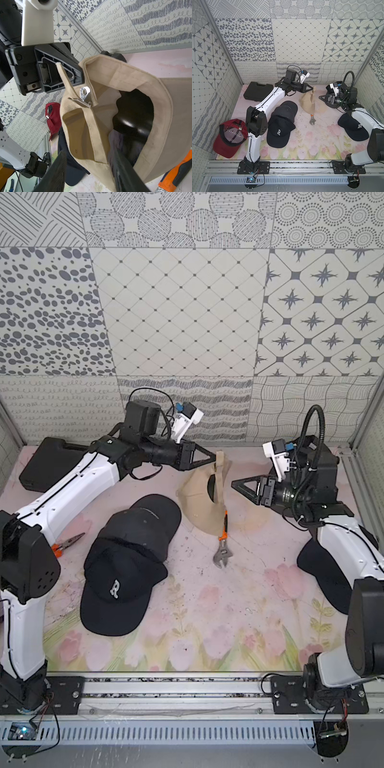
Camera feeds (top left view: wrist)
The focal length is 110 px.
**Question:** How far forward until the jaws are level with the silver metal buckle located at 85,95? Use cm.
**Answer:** I'd say 4.9 cm.

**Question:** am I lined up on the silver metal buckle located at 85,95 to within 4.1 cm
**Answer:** Yes.

